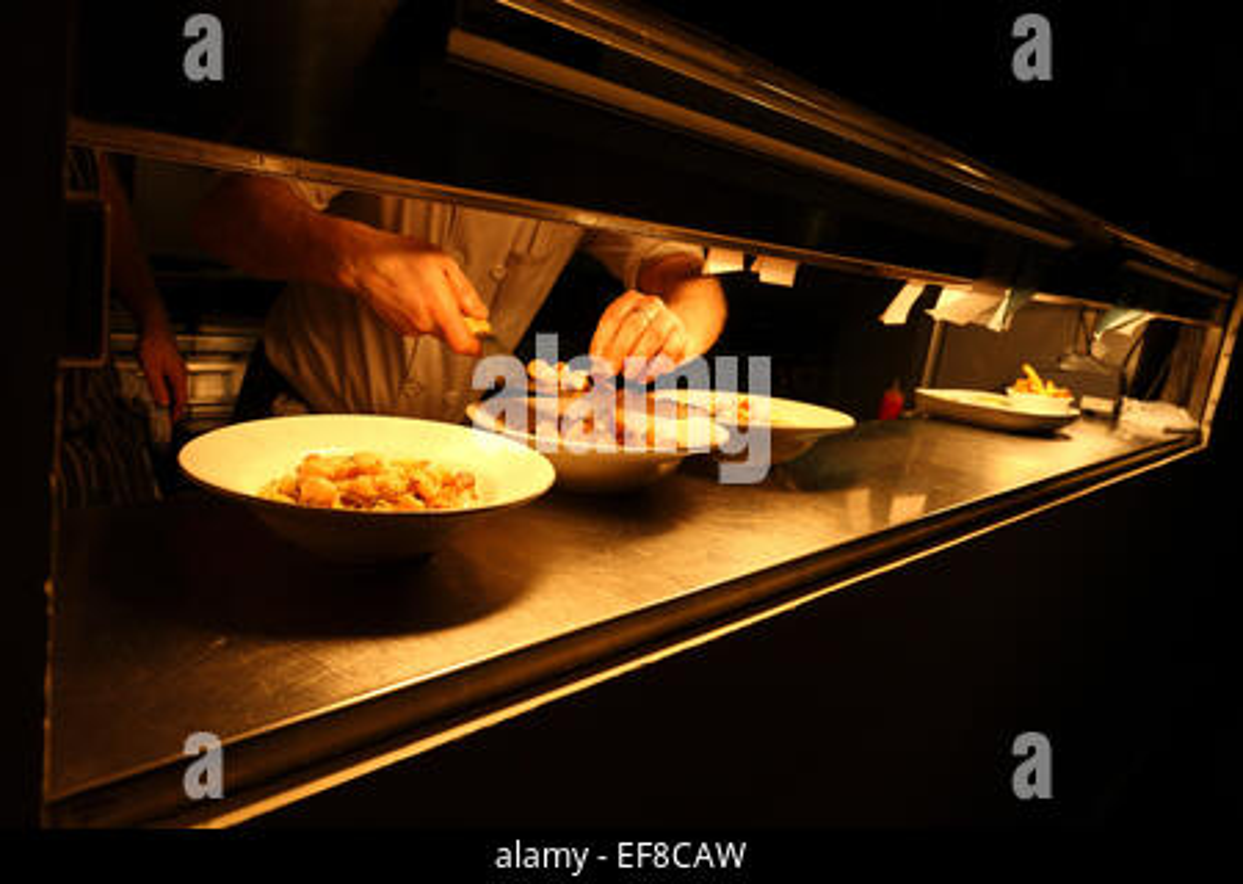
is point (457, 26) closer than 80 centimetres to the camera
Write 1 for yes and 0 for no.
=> 1
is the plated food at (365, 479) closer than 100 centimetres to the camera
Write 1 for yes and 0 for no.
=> 1
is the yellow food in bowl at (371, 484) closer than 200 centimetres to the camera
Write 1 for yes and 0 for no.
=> 1
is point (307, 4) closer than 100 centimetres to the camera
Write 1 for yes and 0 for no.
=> 1
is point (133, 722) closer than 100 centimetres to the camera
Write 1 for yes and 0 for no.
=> 1
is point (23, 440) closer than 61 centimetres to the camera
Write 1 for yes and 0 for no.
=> 1
